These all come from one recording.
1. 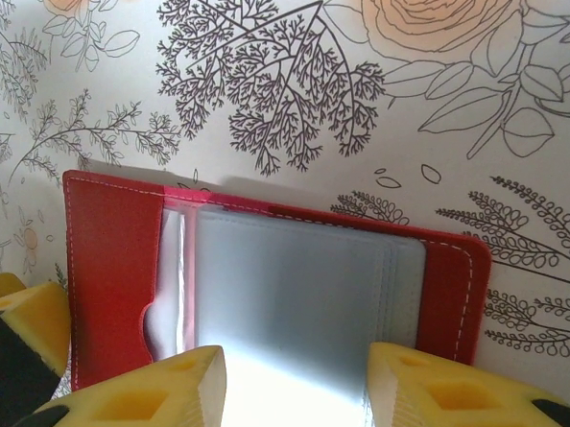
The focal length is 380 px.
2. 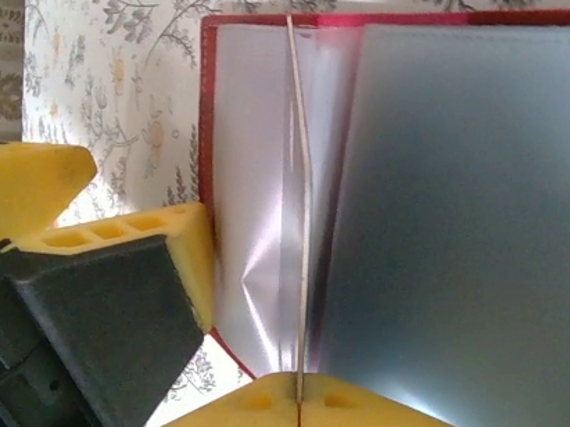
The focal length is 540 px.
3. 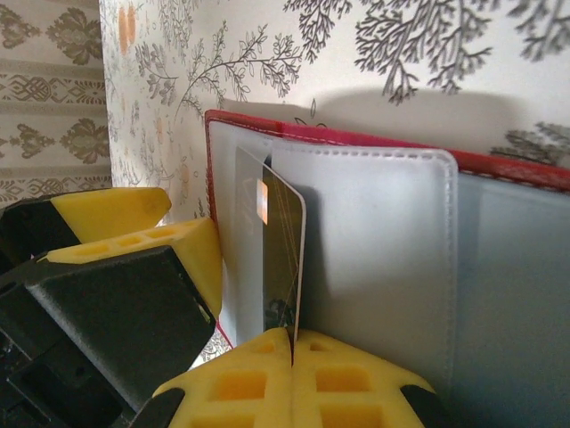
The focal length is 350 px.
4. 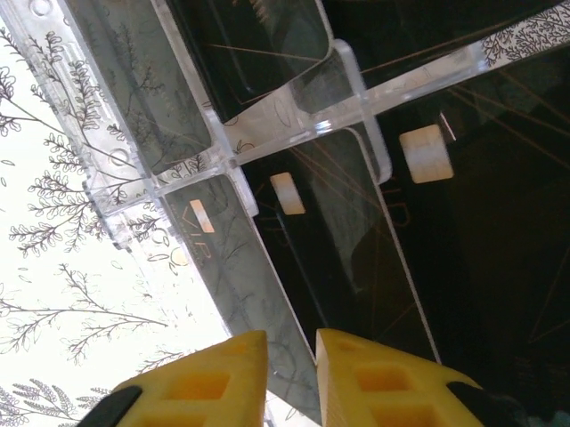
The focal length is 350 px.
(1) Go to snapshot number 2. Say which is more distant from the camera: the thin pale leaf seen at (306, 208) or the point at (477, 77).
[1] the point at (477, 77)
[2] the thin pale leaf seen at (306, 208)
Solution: 2
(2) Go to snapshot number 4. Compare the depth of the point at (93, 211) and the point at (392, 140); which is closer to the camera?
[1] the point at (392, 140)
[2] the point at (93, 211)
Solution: 1
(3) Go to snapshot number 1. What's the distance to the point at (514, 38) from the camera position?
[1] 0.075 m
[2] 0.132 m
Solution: 1
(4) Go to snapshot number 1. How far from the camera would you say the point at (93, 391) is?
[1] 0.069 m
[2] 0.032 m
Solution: 1
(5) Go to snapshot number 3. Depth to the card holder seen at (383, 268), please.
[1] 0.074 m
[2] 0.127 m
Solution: 1
